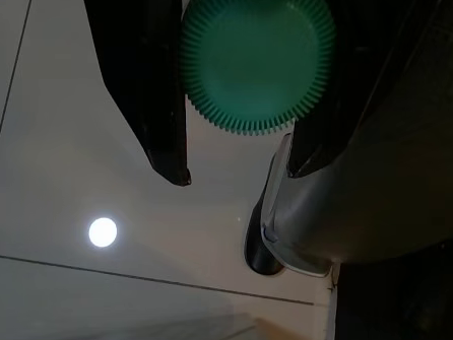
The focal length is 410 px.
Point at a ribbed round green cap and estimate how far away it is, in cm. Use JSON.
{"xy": [256, 38], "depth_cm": 7.4}
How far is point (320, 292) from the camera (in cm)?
59.5
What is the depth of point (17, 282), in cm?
57.5
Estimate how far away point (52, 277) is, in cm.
57.8
